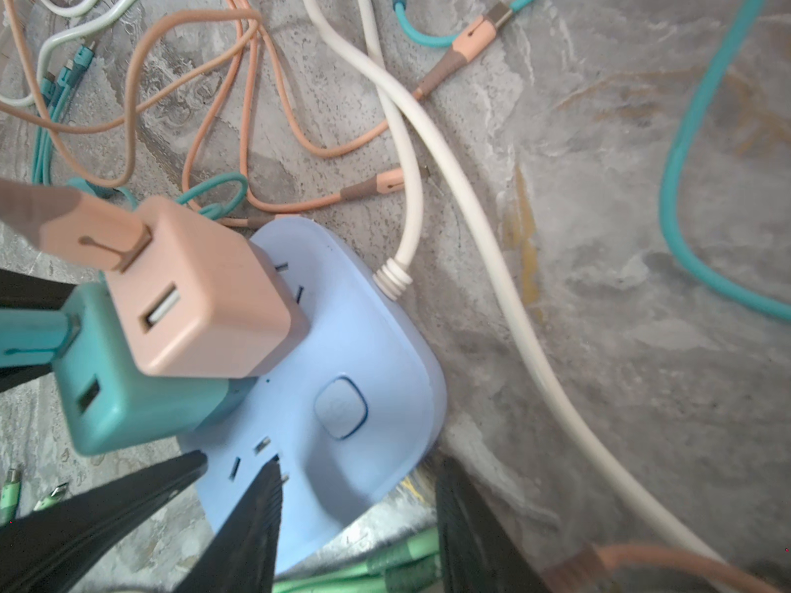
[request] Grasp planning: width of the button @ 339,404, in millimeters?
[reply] 15mm
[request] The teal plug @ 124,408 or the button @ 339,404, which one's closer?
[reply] the teal plug
